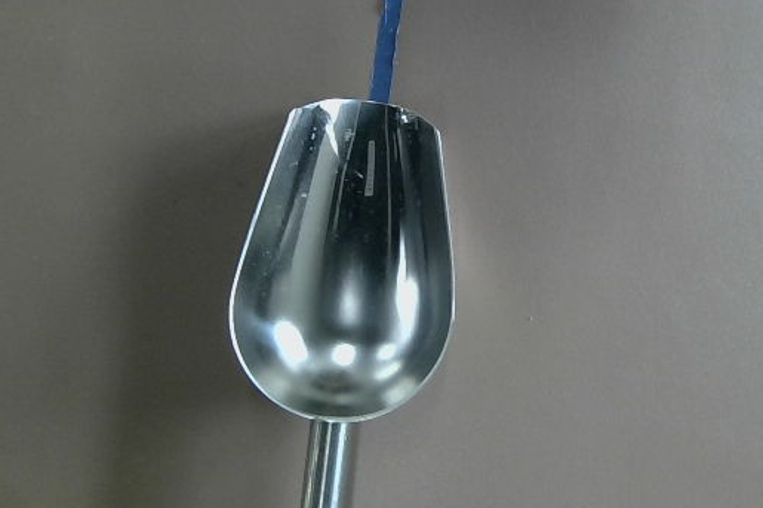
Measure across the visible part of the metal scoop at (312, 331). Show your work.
Actual span ≈ 9.4 cm
Edges: (229, 310), (435, 364)
Span in pixels = √((435 − 229)² + (364 − 310)²) = 213 px
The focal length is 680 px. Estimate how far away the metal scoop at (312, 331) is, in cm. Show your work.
Distance from the camera = focal length × actual span ÷ span in pixels = 680 × 9.4 ÷ 213 = 30.0 cm
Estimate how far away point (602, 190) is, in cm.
34.5
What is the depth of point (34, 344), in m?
0.342
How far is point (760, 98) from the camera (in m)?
0.345
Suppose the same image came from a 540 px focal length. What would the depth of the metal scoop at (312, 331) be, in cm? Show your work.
Distance from the camera = focal length × actual span ÷ span in pixels = 540 × 9.4 ÷ 213 = 23.8 cm
